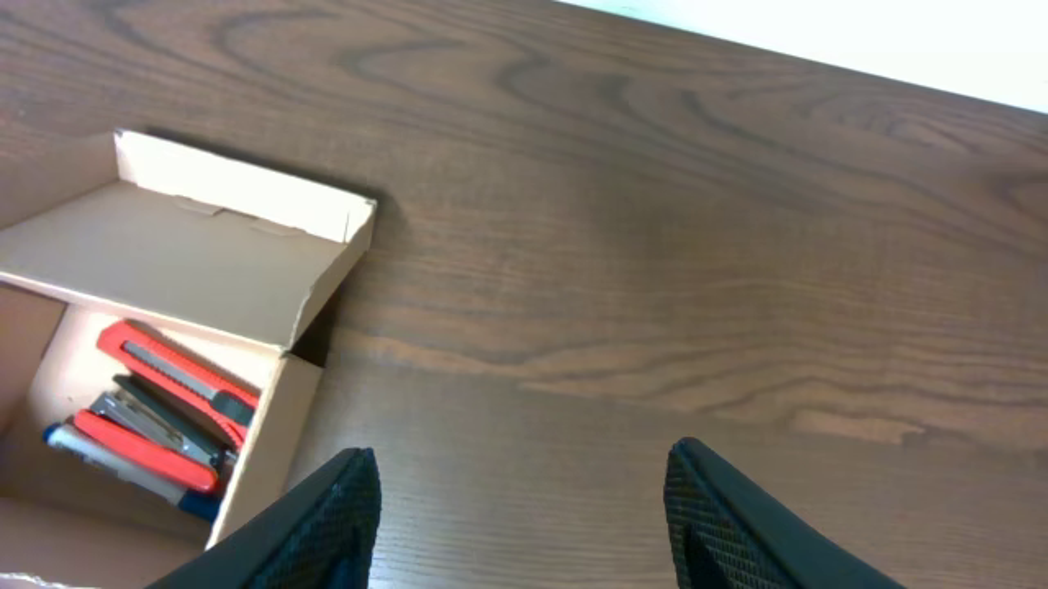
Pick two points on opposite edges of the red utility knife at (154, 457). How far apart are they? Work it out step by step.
Physical span ≈ 10.2 cm
Edge pixels: (74, 419), (215, 486)
Apparent span = √((215 - 74)² + (486 - 419)²) = 156 px
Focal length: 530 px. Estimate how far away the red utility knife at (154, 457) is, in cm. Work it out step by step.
Depth = focal length · physical span / apparent span = 530 · 10.2 / 156 = 34.7 cm
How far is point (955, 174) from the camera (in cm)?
50.4
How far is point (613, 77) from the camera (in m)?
0.48
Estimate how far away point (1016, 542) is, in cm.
43.3
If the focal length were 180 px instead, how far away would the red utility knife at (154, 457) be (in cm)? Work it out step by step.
Depth = focal length · physical span / apparent span = 180 · 10.2 / 156 = 11.8 cm
